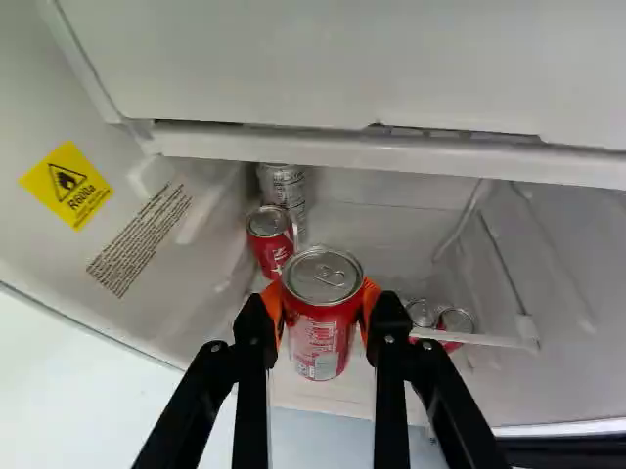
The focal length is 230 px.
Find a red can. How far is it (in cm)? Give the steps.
Location: (323, 277)
Endpoints: (285, 313), (357, 313)
Size in pixels = 357 - 285 = 72 px
Real size ≈ 5.0 cm
Distance from the camera = focal length × real size / size in pixels = 230 × 5.0 / 72 = 16.0 cm
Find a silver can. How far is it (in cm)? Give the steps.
Location: (281, 181)
Endpoints: (263, 201), (305, 201)
Size in pixels = 305 - 263 = 42 px
Real size ≈ 5.9 cm
Distance from the camera = focal length × real size / size in pixels = 230 × 5.9 / 42 = 32.3 cm
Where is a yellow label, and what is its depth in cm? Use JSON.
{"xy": [55, 190], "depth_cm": 10.6}
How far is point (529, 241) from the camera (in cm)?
30.7
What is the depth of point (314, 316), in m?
0.151
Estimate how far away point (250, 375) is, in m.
0.107
